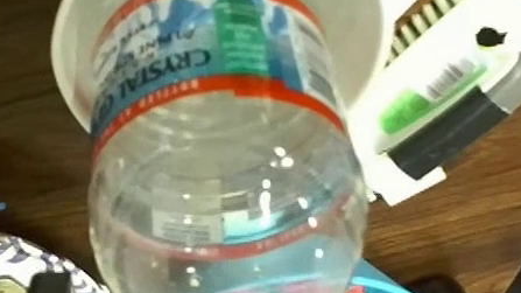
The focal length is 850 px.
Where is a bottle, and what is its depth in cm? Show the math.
Pixel: (225, 193)
Edge pixels: (90, 189), (360, 173)
Size in the image = √((360 − 90)² + (189 − 173)²) = 270 px
Physical size ≈ 5.8 cm
Depth = focal length × physical size ÷ size in the image = 850 × 5.8 ÷ 270 = 18.3 cm
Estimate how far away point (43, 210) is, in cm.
45.1
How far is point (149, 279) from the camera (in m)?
0.18
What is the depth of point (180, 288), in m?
0.17
